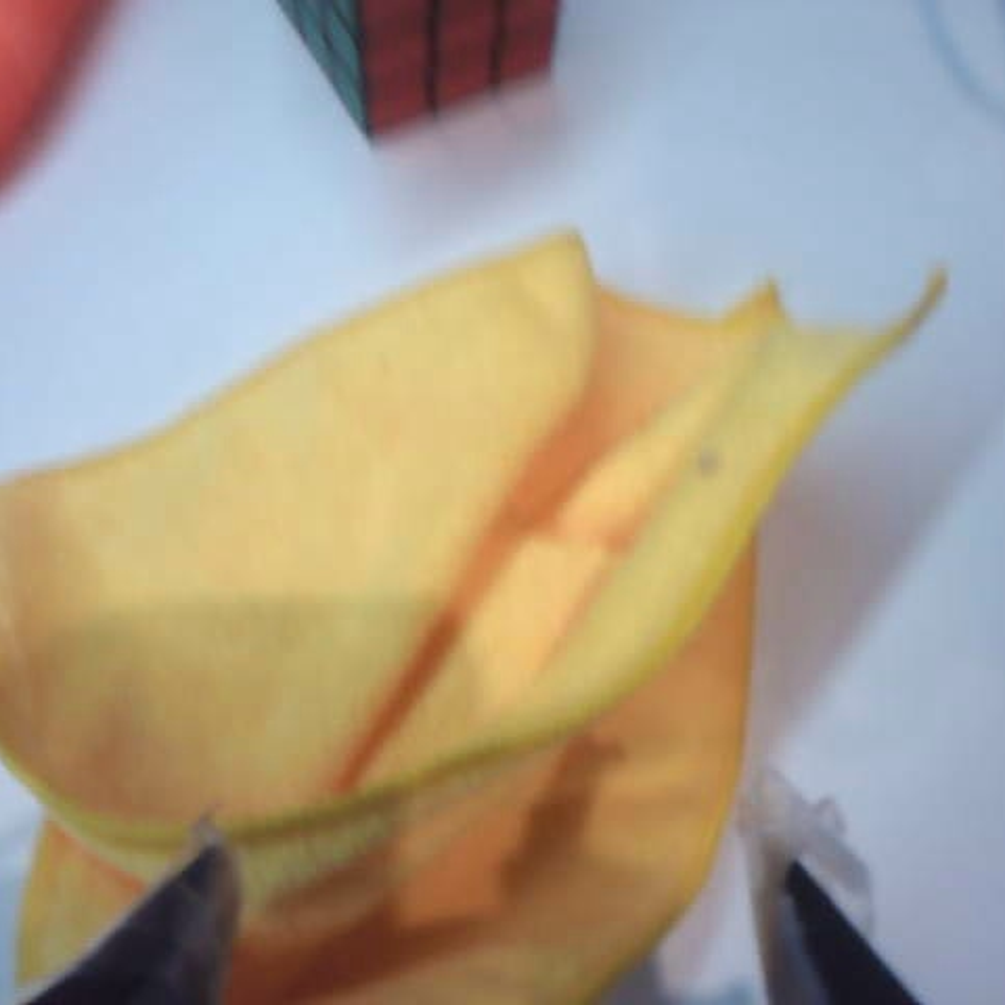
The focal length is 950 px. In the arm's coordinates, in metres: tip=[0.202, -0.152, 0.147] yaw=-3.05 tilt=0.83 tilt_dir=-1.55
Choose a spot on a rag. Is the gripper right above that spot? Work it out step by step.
Rag: pixel (423, 627)
Spot straight below the gripper: (495, 854)
Offset right in the image ≈ -0.015 m
Offset up in the image ≈ 0.041 m
Image right, in the arm's axes = (cos(yaw), sin(yaw)) = (cos(-3.05), sin(-3.05)) = (-0.996, -0.091)
Image up, in the arm's axes = (-sin(yaw), cos(yaw)) = (0.091, -0.996)
Move = offset right · image right + offset up · image up = -0.015 · (-0.996, -0.091) + 0.041 · (0.091, -0.996) = (0.019, -0.039) m
Target = tip + move = (0.202, -0.152) + (0.019, -0.039) = (0.221, -0.191) m
Length of the move = √(0.019² + (-0.039)²) = 0.043 m
Lined up (within 0.02 m)? 0.043 ≥ 0.02, so no
